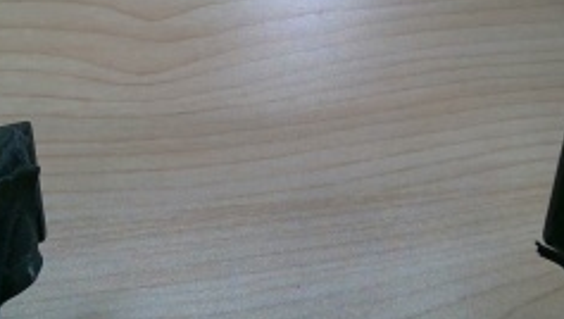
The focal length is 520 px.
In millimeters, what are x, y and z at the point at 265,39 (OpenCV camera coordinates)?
(-6, -39, 166)

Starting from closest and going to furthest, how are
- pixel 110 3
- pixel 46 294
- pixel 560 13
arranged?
pixel 46 294 → pixel 110 3 → pixel 560 13

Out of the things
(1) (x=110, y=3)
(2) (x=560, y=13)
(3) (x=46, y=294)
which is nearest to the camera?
(3) (x=46, y=294)

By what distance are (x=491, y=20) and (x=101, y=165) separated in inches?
5.58

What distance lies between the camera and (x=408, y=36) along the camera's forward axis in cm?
17.5

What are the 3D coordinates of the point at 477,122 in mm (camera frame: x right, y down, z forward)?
(57, -11, 156)

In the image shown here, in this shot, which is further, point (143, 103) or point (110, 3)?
point (110, 3)

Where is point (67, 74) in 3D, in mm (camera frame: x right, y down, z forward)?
(-64, -25, 148)

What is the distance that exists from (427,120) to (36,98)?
0.11 m

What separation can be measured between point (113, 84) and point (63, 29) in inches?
1.18

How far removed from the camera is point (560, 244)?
0.09m

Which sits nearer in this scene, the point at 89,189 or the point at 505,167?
the point at 89,189

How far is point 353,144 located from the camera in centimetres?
14.6

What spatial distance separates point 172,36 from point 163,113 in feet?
0.10

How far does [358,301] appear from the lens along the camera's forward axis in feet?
0.39

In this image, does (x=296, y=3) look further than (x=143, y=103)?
Yes

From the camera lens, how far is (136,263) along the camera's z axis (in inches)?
4.63

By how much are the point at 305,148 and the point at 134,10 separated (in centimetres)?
7.7

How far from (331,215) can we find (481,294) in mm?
38

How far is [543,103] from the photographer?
0.537ft

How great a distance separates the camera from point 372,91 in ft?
0.52

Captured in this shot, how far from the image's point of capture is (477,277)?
127mm

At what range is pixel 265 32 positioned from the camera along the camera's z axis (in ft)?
0.55
